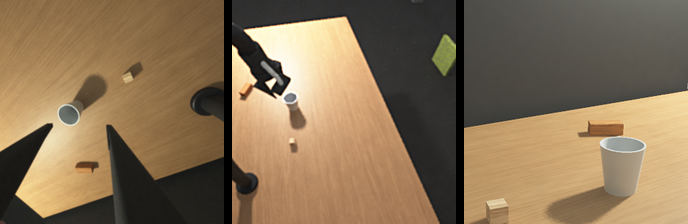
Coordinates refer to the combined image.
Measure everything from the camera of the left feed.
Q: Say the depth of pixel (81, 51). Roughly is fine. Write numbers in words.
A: Fifteen inches
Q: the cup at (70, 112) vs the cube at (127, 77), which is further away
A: The cup
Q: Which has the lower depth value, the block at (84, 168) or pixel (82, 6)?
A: Pixel (82, 6)
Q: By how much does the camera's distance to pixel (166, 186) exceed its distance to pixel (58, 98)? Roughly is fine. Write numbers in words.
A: Four inches
